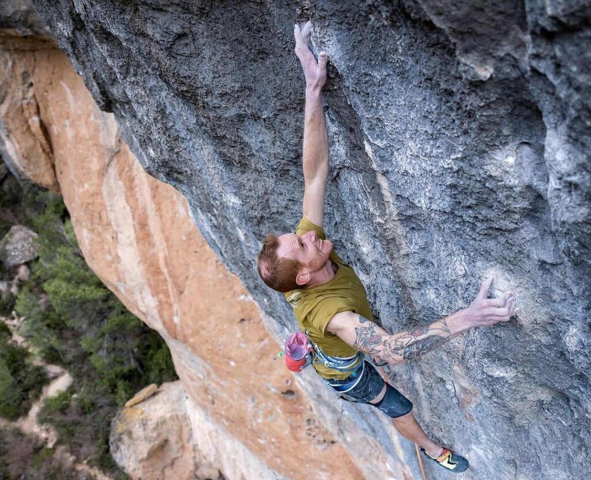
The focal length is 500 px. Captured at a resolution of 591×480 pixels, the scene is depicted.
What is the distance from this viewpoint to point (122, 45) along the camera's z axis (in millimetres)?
2381

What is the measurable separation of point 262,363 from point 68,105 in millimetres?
3352

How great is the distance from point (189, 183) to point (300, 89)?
1.30 m

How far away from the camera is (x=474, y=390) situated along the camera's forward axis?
7.70 ft

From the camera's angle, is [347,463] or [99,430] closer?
[347,463]

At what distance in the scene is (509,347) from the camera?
6.48 feet

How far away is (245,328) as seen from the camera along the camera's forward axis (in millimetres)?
5391

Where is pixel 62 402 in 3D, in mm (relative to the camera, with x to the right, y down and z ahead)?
(-5240, 3668, 11273)

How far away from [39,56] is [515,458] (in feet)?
17.4

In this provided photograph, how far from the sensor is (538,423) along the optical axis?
221 centimetres

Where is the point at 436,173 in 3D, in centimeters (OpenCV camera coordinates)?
(48, -23, 171)

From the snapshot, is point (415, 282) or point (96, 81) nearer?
point (415, 282)

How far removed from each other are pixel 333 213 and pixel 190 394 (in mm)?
5479

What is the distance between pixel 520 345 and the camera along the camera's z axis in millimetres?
1926

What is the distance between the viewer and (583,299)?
1571mm

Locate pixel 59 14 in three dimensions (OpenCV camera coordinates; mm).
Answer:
(-1235, -1181, 2619)

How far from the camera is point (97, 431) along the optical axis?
10828 millimetres

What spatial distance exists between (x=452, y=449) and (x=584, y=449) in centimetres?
102

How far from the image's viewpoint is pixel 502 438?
2436 millimetres

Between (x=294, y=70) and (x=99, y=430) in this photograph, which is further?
(x=99, y=430)

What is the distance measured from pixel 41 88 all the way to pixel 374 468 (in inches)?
194

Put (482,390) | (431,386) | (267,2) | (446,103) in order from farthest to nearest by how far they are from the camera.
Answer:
(431,386)
(482,390)
(267,2)
(446,103)

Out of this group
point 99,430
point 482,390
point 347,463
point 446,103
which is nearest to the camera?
point 446,103
